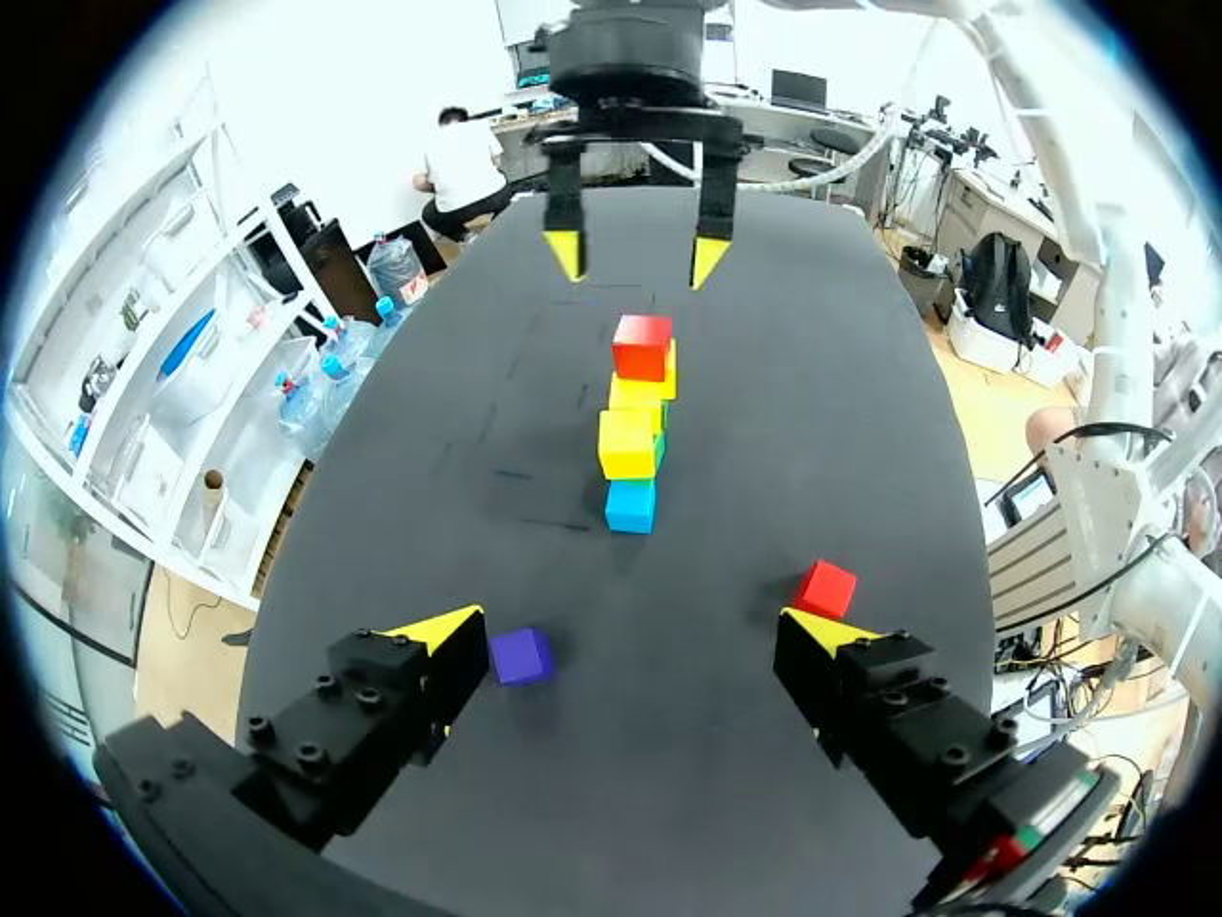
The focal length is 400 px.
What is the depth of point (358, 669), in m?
0.060
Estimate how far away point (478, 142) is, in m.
1.251
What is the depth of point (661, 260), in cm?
47.6
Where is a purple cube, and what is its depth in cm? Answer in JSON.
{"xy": [520, 650], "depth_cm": 22.4}
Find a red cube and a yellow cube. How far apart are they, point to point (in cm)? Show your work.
Red cube: pixel (642, 335), depth ≈ 22.4 cm
Yellow cube: pixel (625, 430), depth ≈ 22.6 cm
Gap in the image plane ≈ 5.7 cm
Depth gap = 22.6 - 22.4 = 0.2 cm
Distance = √(gap in the image plane² + depth gap²) = √(5.7² + 0.2²) = 5.7 cm
